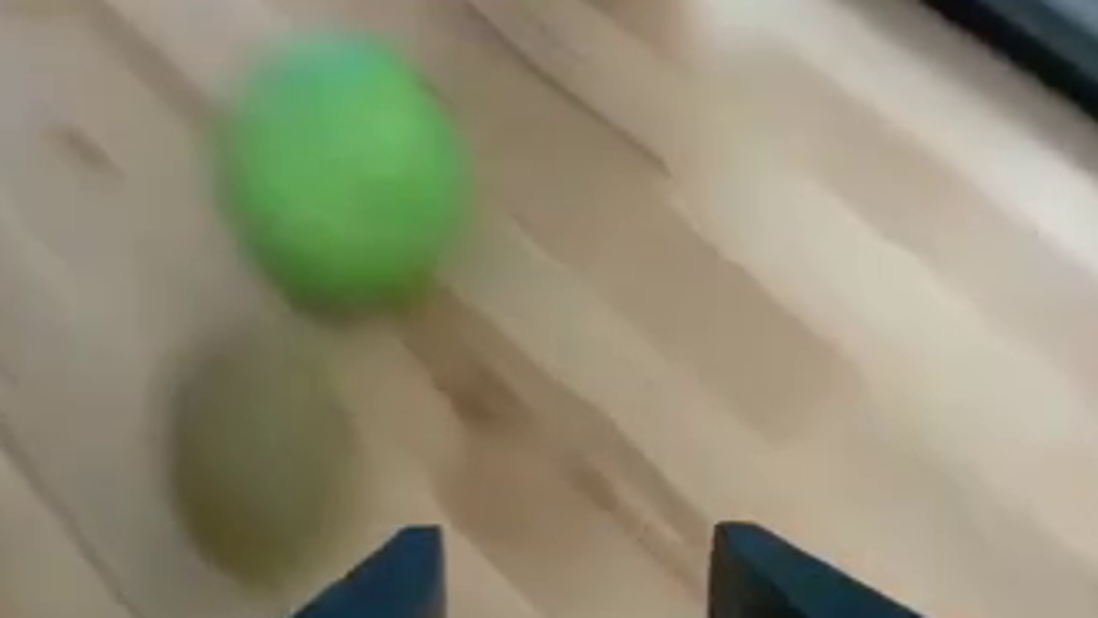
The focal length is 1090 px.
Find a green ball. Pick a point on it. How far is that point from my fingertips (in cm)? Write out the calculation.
Where the fingertips would meet: pixel (602, 584), depth ≈ 10.9 cm
Green ball: pixel (345, 155), depth ≈ 30.6 cm
Ahead = object depth - fingertip depth = 30.6 - 10.9 = 19.7 cm
Right of the fingertips ≈ -5.3 cm
Down from the fingertips ≈ -8.7 cm
Total distance = √(ahead² + right² + down²) = √(19.7² + (-5.3)² + (-8.7)²) = 22.2 cm
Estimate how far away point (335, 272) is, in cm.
32.3
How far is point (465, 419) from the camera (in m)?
0.346
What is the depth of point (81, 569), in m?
0.326
